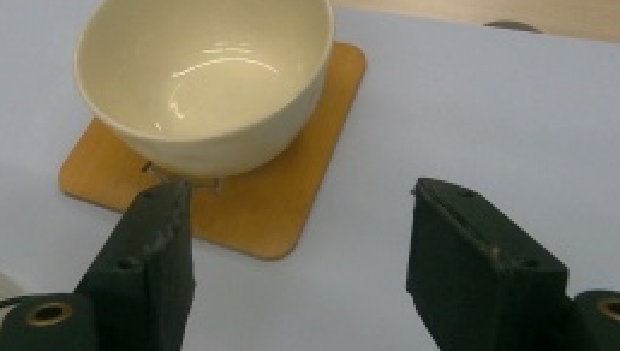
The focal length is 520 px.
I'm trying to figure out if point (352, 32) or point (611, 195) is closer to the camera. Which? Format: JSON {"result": "point (611, 195)"}
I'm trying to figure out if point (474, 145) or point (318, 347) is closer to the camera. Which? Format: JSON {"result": "point (318, 347)"}
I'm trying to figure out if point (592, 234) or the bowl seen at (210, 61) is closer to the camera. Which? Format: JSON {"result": "point (592, 234)"}
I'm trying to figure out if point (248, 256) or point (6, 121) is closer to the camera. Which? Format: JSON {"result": "point (248, 256)"}
